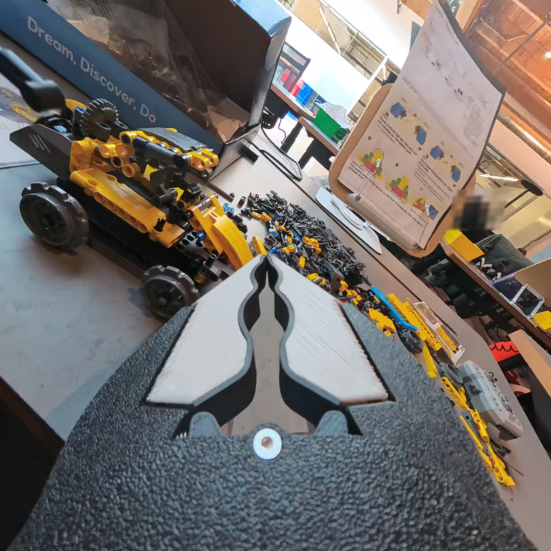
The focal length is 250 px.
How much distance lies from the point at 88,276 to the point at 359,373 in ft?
0.567

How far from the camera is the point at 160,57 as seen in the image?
12.84 inches

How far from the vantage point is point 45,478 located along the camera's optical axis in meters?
0.101

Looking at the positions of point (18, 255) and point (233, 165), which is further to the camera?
point (233, 165)

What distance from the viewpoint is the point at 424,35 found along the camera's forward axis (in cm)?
52.7

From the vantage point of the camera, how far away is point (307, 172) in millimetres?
3532

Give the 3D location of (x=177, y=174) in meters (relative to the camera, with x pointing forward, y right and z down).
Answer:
(0.181, -0.070, -0.072)

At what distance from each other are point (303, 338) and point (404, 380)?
0.031 m

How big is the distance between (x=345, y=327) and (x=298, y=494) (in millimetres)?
52

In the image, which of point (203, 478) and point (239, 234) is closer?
point (203, 478)

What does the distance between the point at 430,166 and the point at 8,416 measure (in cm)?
71.5

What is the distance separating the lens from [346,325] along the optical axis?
8.8 cm

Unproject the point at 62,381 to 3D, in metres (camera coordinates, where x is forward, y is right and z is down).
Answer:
(0.118, -0.104, 0.052)

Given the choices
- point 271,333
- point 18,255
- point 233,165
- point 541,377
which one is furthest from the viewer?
point 541,377

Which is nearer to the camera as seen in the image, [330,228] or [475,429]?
[475,429]

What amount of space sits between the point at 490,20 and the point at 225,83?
687.3 centimetres

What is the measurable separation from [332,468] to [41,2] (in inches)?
17.91

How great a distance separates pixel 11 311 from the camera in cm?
12.4

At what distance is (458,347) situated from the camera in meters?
0.532

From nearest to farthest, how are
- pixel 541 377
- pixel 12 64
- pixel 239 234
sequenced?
pixel 12 64 → pixel 239 234 → pixel 541 377

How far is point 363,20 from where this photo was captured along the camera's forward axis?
5137mm

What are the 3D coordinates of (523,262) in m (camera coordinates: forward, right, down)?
(2.048, 1.975, -0.102)

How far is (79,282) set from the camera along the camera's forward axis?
0.155 m
